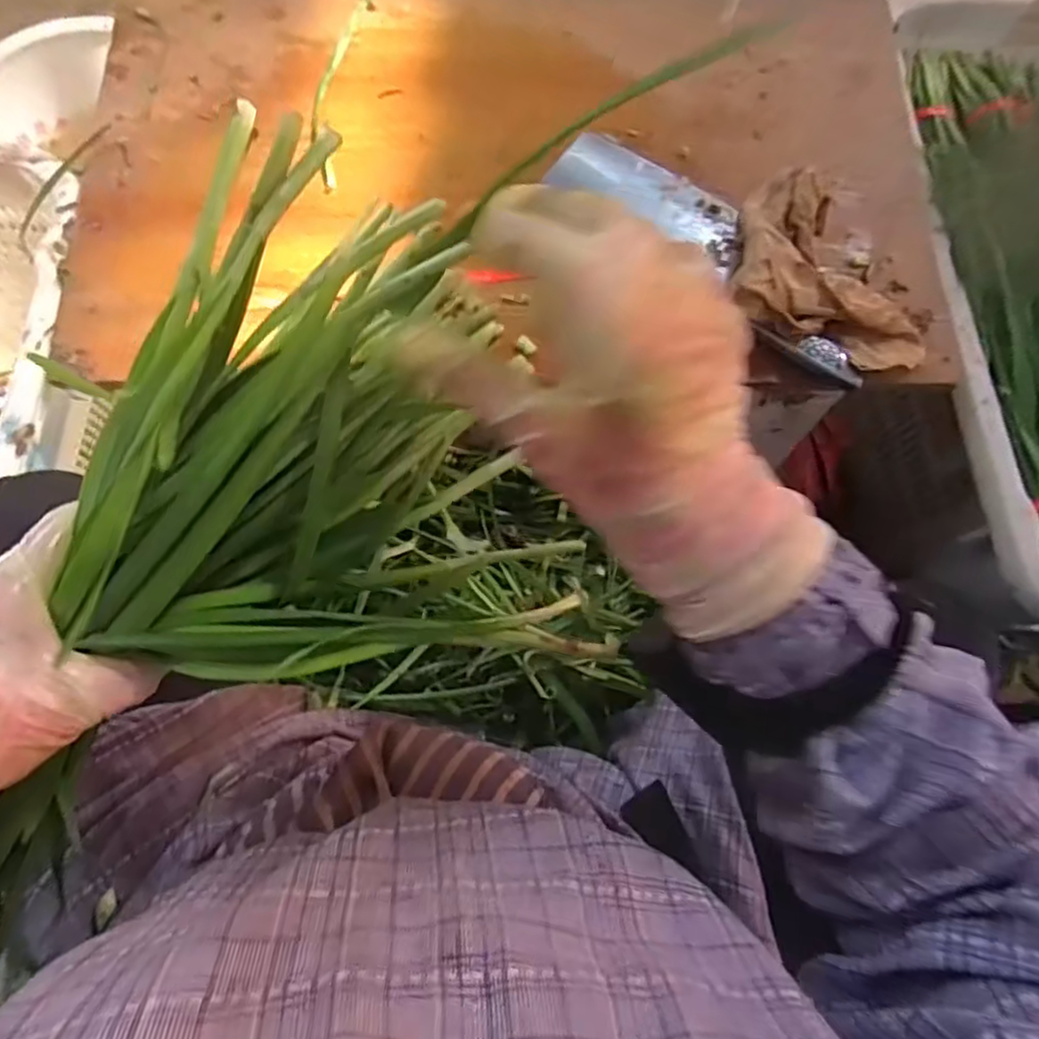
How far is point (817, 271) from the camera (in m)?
0.513
